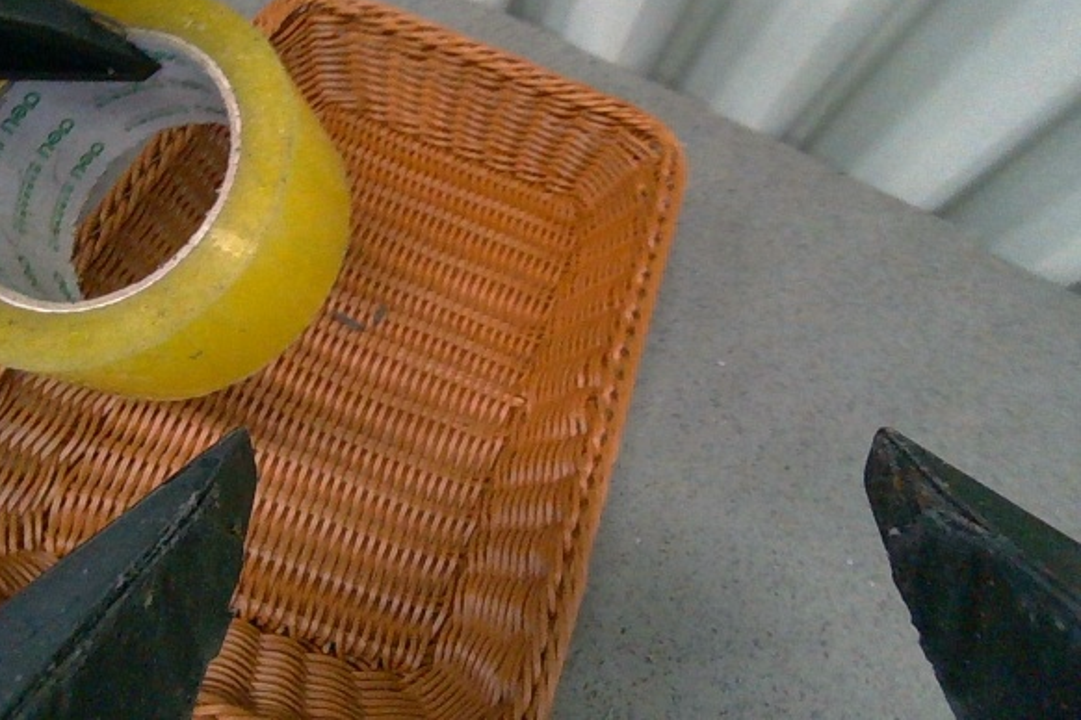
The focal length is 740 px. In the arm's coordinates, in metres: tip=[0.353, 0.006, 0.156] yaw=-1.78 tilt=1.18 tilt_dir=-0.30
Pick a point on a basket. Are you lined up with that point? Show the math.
Basket: pixel (435, 427)
Spot straight below the gripper: (372, 695)
Error right in the image ≈ 0.018 m
Error up in the image ≈ 0.115 m
Image right, in the arm's axes = (cos(yaw), sin(yaw)) = (cos(-1.78), sin(-1.78)) = (-0.208, -0.978)
Image up, in the arm's axes = (-sin(yaw), cos(yaw)) = (0.978, -0.208)
Move = error right · image right + error up · image up = 0.018 · (-0.208, -0.978) + 0.115 · (0.978, -0.208) = (0.109, -0.042) m
Goal = tip + move = (0.353, 0.006) + (0.109, -0.042) = (0.462, -0.036) m
Length of the move = √(0.109² + (-0.042)²) = 0.117 m
Lined up (within 0.02 m)? 0.117 ≥ 0.02, so no
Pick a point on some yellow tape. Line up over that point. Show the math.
Yellow tape: pixel (6, 158)
Spot straight below the gripper: (372, 695)
Error right in the image ≈ -0.131 m
Error up in the image ≈ 0.110 m
Image right, in the arm's axes = (cos(yaw), sin(yaw)) = (cos(-1.78), sin(-1.78)) = (-0.208, -0.978)
Image up, in the arm's axes = (-sin(yaw), cos(yaw)) = (0.978, -0.208)
Move = error right · image right + error up · image up = -0.131 · (-0.208, -0.978) + 0.110 · (0.978, -0.208) = (0.135, 0.105) m
Goal = tip + move = (0.353, 0.006) + (0.135, 0.105) = (0.488, 0.111) m
Length of the move = √(0.135² + 0.105²) = 0.171 m
Lined up before the move (within 0.02 m)? 0.171 ≥ 0.02, so no
